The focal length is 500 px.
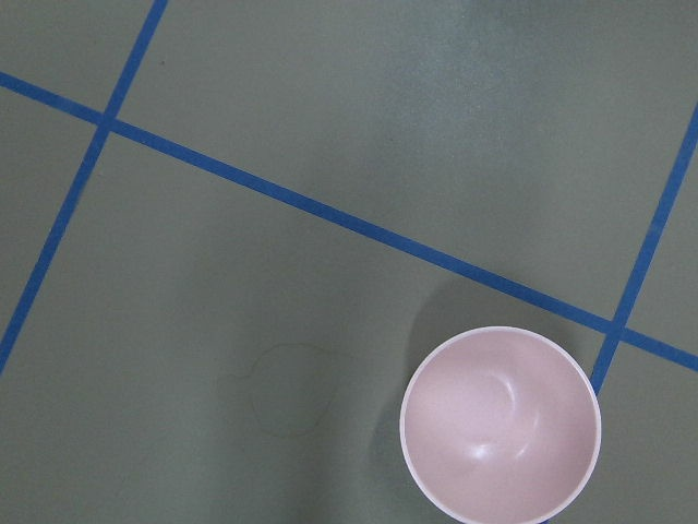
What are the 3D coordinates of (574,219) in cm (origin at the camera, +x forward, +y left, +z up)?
(36.9, -16.5, 3.0)

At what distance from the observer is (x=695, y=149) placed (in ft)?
1.211

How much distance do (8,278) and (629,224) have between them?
46.1 centimetres

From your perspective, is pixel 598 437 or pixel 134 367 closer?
pixel 598 437

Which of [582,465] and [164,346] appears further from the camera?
[164,346]

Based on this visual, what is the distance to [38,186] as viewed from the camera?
375 mm

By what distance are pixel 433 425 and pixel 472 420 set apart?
0.096 feet

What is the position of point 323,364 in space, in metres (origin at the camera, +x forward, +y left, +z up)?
(0.368, 0.019, -0.076)

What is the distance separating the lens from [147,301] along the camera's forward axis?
37.1 cm

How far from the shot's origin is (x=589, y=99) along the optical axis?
372mm

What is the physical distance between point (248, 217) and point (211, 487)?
19.8 cm

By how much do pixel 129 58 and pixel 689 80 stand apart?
41.8 cm

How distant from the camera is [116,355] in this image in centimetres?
37.0

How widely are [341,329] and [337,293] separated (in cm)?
2.7

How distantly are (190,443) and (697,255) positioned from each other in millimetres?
395

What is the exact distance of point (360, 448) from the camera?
36.6 centimetres

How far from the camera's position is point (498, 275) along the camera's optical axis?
369 millimetres

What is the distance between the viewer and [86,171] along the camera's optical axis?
0.375 metres

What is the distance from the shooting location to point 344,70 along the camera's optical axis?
37.5 centimetres

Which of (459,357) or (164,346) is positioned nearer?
(459,357)

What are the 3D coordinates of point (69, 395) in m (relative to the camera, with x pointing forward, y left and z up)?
(0.369, 0.206, -0.099)
